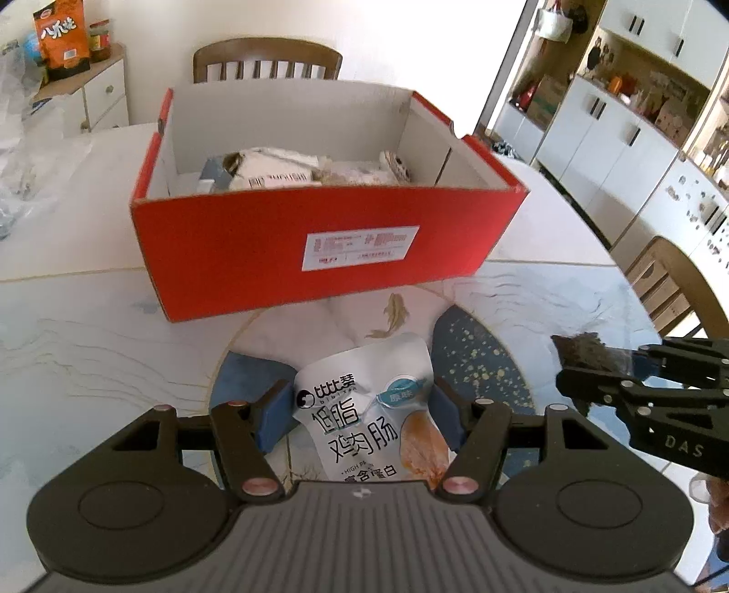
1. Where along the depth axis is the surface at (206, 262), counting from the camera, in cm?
About 19.0 cm.
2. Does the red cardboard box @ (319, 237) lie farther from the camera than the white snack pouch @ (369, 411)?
Yep.
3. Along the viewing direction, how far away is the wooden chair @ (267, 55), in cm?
About 80.5 cm.
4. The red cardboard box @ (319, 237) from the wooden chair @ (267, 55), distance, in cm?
About 96.5 cm.
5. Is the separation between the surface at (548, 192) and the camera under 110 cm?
Yep.
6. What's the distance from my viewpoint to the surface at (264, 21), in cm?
About 73.0 cm.
